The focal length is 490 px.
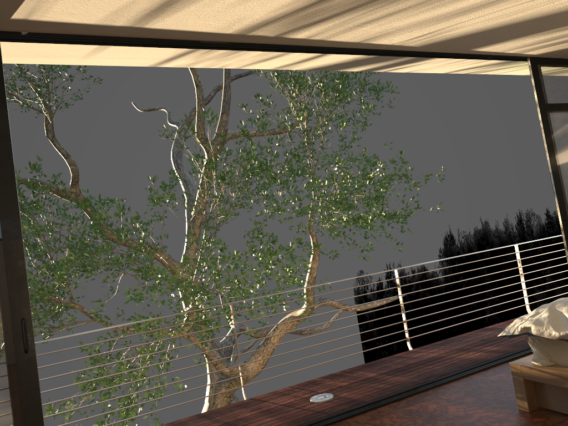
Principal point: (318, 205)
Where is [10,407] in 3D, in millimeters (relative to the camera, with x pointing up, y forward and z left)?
(-977, 2375, 1490)

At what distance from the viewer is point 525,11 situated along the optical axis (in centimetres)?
302

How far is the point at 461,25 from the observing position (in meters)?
3.21

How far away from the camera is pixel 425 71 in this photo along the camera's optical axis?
15.6 ft

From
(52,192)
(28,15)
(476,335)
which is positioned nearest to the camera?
(28,15)

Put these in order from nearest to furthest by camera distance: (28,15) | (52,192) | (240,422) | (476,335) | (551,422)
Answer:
(28,15) < (551,422) < (240,422) < (476,335) < (52,192)

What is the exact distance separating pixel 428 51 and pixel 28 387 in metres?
3.43

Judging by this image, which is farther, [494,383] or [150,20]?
[494,383]

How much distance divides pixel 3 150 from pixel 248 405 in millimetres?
2413

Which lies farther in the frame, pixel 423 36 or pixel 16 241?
pixel 423 36

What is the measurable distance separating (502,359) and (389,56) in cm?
256

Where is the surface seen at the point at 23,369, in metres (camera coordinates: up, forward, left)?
(-0.81, 2.41, 1.45)

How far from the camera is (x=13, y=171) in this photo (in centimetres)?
251

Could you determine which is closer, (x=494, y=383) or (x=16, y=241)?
(x=16, y=241)

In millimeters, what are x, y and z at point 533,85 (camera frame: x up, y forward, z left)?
(1075, 4394, -1929)

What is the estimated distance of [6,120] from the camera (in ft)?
8.29

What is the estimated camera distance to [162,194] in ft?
23.4

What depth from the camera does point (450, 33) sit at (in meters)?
3.36

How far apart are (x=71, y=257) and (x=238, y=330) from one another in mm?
7262

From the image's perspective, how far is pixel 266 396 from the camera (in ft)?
12.6

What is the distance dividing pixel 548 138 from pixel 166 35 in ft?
10.9

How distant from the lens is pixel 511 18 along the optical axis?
3126mm

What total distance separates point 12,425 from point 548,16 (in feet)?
12.5
